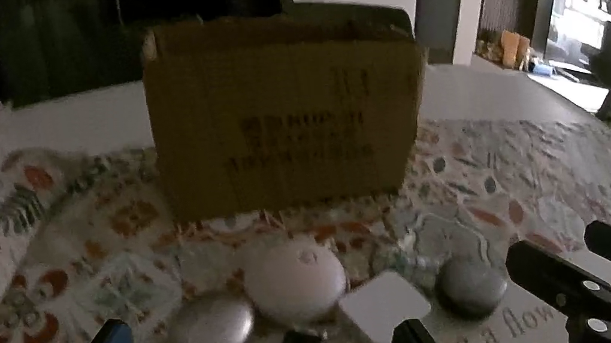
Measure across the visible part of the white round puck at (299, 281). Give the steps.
Actual size: about 6.9 cm
Edge pixels: (245, 291), (346, 274)
Size in pixels = sqrt((346 - 245)^2 + (291 - 274)^2) = 102 px
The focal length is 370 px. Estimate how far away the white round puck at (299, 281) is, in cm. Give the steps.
Depth = focal length * actual size / size in pixels = 370 * 6.9 / 102 = 25.0 cm
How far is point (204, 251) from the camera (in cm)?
30.0
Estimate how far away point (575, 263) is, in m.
0.27
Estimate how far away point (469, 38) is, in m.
2.31
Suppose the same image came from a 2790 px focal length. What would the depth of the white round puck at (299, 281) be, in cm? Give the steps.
Depth = focal length * actual size / size in pixels = 2790 * 6.9 / 102 = 188.7 cm
